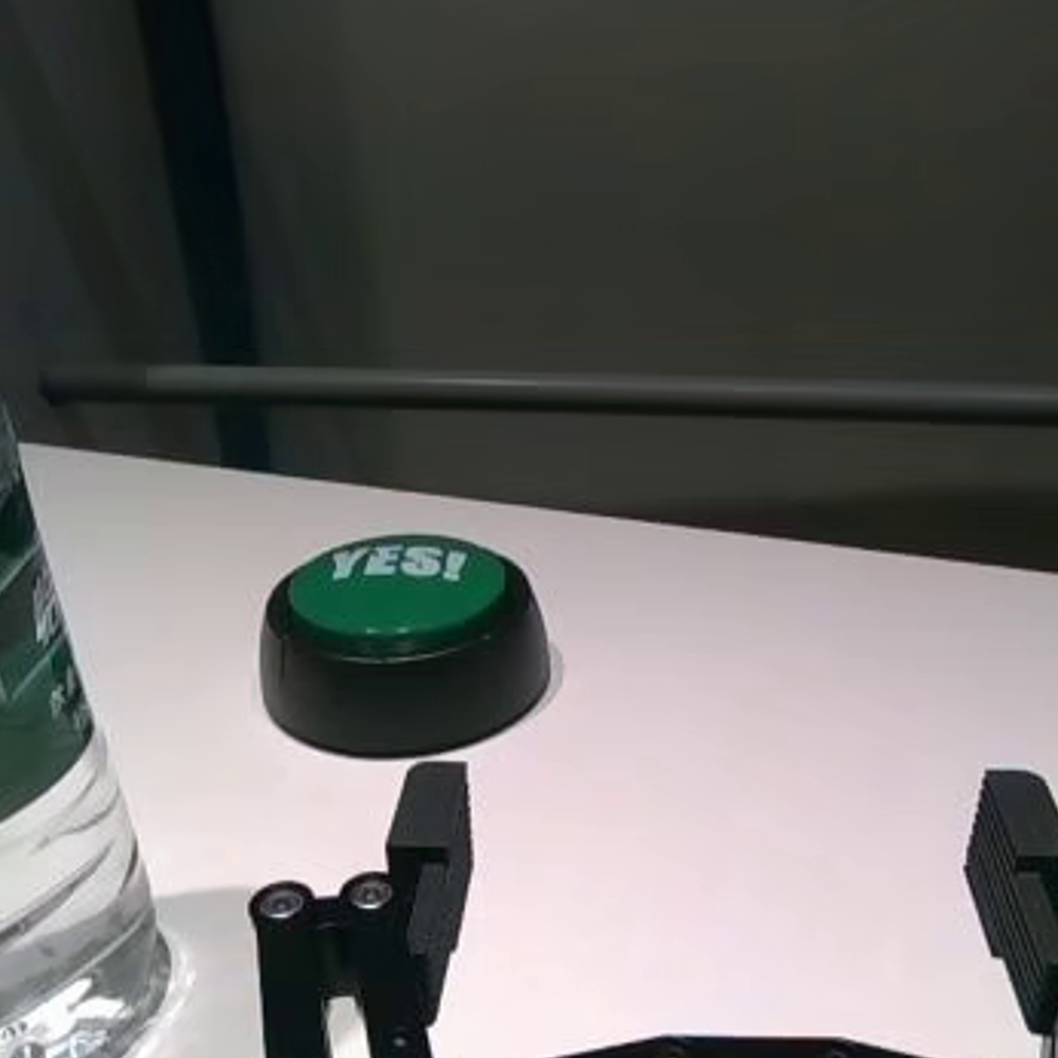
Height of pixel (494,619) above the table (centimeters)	3.1
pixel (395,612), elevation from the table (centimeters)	3.6
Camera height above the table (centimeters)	20.1
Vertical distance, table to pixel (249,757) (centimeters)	0.0
